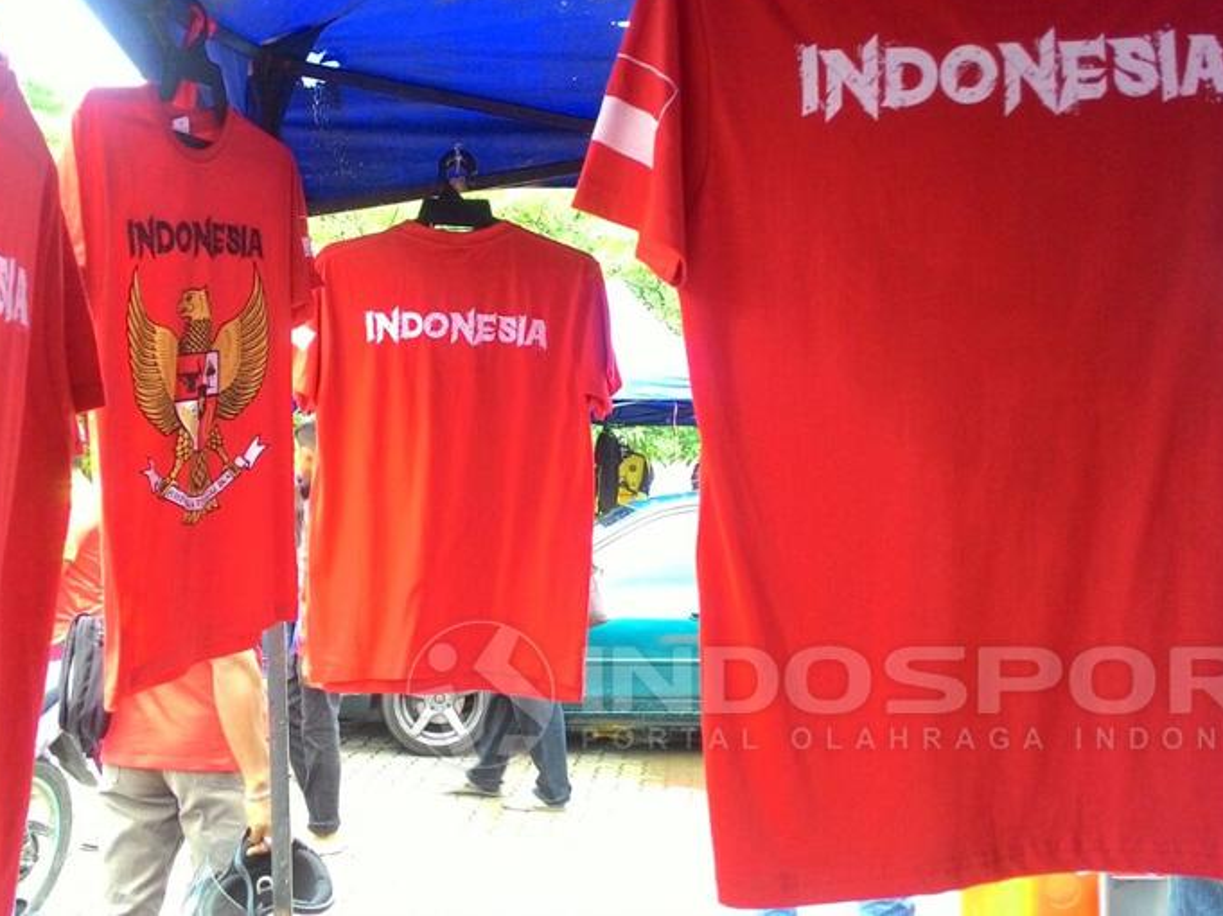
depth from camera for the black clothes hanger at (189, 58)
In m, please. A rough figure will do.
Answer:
1.8
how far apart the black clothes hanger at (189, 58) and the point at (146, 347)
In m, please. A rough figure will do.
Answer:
0.4
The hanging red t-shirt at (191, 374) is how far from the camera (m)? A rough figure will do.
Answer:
1.8
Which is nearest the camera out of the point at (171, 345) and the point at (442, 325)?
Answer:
point at (171, 345)
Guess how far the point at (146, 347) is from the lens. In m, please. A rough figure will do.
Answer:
1.7
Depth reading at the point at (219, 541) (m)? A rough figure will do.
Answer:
1.8
